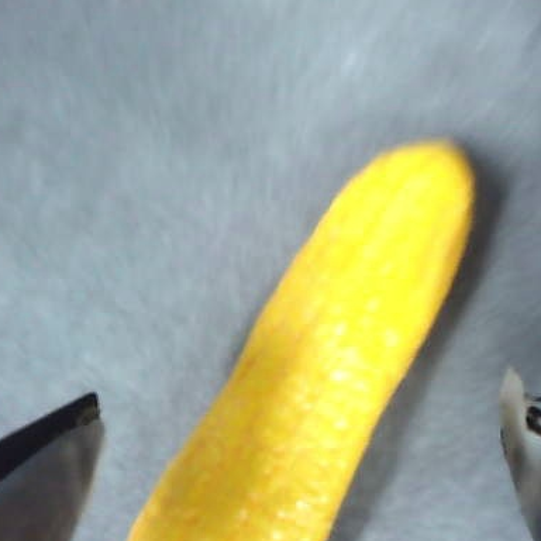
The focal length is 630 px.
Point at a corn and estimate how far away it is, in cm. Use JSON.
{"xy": [234, 521], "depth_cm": 13.1}
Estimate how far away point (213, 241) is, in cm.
17.4
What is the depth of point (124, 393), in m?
0.17
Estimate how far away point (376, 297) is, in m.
0.14
